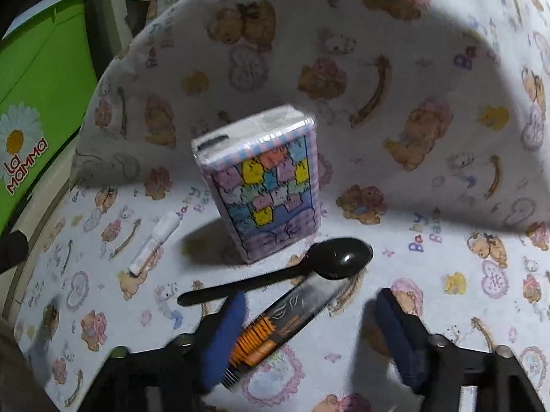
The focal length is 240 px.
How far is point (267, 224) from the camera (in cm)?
11.9
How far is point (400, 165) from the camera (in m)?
0.133
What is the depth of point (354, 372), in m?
0.103
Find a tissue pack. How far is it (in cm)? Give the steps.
Location: (264, 184)
Edges: (216, 205), (317, 159)
Apparent size = √((317 − 216)² + (205 − 159)²) = 111 px
Real size ≈ 5.0 cm
Depth = focal length × real size / apparent size = 240 × 5.0 / 111 = 10.8 cm
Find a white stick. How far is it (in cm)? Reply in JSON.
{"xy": [155, 241], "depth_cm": 14.6}
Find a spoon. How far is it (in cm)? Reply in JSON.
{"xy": [295, 269], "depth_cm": 13.5}
